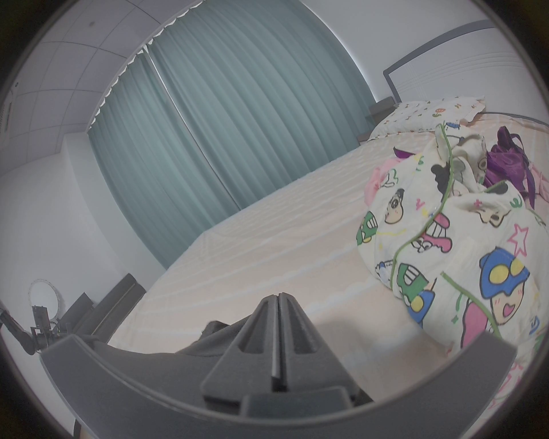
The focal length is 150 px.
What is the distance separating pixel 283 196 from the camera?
2.579 feet

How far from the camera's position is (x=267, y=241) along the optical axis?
41.4cm

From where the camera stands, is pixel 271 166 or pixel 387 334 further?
pixel 271 166

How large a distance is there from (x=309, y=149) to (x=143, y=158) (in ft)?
6.067

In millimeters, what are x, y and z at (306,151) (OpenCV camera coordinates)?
(299, -620, 1257)

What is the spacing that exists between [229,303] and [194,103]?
166.3cm

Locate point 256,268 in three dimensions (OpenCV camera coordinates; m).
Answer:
(-0.040, 0.111, 0.324)

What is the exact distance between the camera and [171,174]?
1.405 meters

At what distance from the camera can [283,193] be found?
0.843 m

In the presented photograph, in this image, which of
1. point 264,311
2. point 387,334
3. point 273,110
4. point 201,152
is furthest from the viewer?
point 201,152

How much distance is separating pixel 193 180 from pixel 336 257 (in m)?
1.604

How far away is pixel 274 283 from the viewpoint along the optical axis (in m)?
0.254

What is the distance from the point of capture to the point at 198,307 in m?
0.293

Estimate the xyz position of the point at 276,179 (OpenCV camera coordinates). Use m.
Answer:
(0.019, -0.375, 1.366)

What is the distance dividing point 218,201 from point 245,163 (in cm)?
49.0

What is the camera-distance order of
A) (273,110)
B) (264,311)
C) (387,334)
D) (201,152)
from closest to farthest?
(264,311) → (387,334) → (273,110) → (201,152)

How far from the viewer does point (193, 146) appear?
4.169 feet

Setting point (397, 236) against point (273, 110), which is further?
point (273, 110)

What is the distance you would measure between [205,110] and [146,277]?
2263 mm

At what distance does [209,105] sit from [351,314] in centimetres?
166.9

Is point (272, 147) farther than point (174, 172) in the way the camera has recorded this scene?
No

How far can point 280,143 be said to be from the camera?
1.239 metres

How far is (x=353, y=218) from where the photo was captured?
281 millimetres
